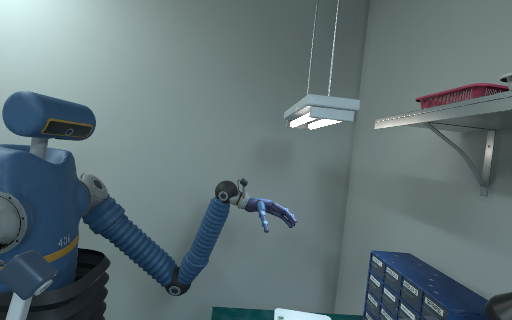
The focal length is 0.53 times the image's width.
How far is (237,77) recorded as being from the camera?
67.60 inches

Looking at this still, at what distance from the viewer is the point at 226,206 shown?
103.3 cm

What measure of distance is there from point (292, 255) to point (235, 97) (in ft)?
3.511

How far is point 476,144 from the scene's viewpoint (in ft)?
2.860

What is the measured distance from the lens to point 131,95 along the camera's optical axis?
1676mm

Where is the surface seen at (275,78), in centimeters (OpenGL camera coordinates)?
(12.2, 51.0, -173.4)

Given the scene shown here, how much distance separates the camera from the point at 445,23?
1.063m

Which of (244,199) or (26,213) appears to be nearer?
(26,213)

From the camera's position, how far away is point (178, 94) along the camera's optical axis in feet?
5.563

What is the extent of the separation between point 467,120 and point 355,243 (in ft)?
3.561

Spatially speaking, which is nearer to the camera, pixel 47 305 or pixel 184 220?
pixel 47 305

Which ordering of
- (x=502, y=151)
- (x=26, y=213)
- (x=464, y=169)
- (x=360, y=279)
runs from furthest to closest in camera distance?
(x=360, y=279) → (x=464, y=169) → (x=502, y=151) → (x=26, y=213)

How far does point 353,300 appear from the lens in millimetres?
1576

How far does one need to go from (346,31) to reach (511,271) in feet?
4.963

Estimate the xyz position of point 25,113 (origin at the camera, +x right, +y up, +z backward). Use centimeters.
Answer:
(-57.1, 11.5, -68.6)

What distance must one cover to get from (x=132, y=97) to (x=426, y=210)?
1.634m

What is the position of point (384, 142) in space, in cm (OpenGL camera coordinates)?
(65.6, 8.9, -141.5)

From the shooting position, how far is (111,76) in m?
1.663

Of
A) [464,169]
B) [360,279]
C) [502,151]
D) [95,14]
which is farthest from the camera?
[95,14]

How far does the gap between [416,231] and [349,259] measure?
0.657 metres

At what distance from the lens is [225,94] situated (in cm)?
171.6

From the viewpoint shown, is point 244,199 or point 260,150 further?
point 260,150

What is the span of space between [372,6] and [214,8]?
3.196ft
